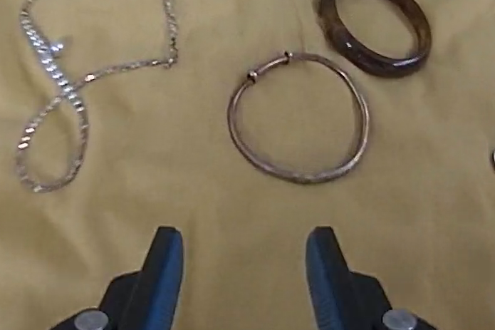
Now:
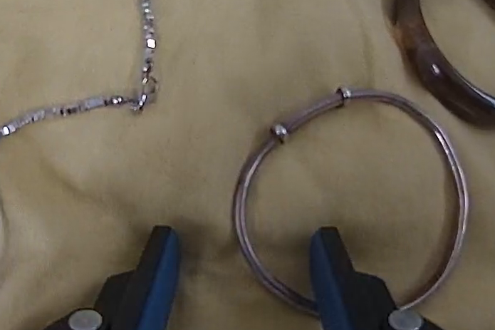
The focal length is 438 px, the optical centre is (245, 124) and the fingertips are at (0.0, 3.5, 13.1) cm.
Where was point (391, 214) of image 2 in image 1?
[323, 118]
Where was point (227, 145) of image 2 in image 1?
[222, 86]
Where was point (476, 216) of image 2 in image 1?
[376, 126]
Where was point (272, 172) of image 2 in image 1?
[249, 98]
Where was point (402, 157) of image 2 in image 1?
[326, 89]
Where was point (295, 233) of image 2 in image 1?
[265, 129]
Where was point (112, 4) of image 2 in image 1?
[148, 8]
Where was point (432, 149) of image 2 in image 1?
[344, 86]
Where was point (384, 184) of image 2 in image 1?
[317, 103]
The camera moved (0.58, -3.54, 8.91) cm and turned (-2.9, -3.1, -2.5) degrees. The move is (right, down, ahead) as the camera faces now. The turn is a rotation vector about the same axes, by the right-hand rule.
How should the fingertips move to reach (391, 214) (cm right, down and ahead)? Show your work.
Match in image 1: (323, 118)
Lens distortion: small
Corrected for the turn = (323, 118) rotated by (2.9, 3.1, 2.5) degrees = (349, 100)
Disparity in y = 100 - 214 = -114 px
Pixels from centre = 100 - 124 = -24 px
Depth = (focal length * move down - pixels from centre * move ahead) / disparity = (438 * (-3.54) - (-24) * 8.91) / (-114) = (-1550.52 - (-213.84)) / (-114) = -1336.68 / (-114) = 11.7 cm
Right of the camera ≈ 4.2 cm
Down from the camera ≈ 2.6 cm
From the fingertips = (right, down, depth) - fingertips = (4.2, 2.6, 11.7) - (0.0, 3.5, 13.1) = (4.2, -0.9, -1.4) cm
Between the fingers? maybe
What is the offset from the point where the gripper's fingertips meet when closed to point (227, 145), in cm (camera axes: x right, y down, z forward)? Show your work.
Match in image 1: (222, 86)
Lens distortion: small
Corrected for the turn = (222, 86) rotated by (2.9, 3.1, 2.5) degrees = (248, 63)
Disparity in y = 63 - 145 = -82 px
Pixels from centre = 63 - 124 = -61 px
Depth = (focal length * move down - pixels from centre * move ahead) / disparity = (438 * (-3.54) - (-61) * 8.91) / (-82) = (-1550.52 - (-543.51)) / (-82) = -1007.01 / (-82) = 12.3 cm
Right of the camera = (x - centre x) * depth / focal length = (227 - 245) * 12.3 / 438 = -0.5 cm
Down from the camera = (y - centre y) * depth / focal length = (145 - 124) * 12.3 / 438 = 0.6 cm
From the fingertips = (right, down, depth) - fingertips = (-0.5, 0.6, 12.3) - (0.0, 3.5, 13.1) = (-0.5, -2.9, -0.8) cm
Between the fingers? no
